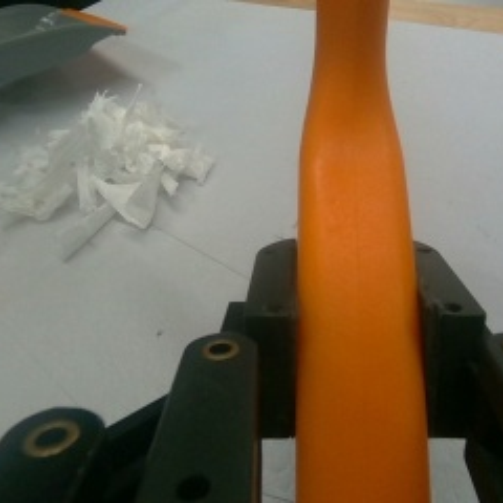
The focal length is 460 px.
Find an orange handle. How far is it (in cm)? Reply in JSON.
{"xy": [361, 376], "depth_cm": 7.7}
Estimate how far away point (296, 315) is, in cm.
8.0
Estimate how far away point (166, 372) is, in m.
0.198
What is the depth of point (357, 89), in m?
0.102
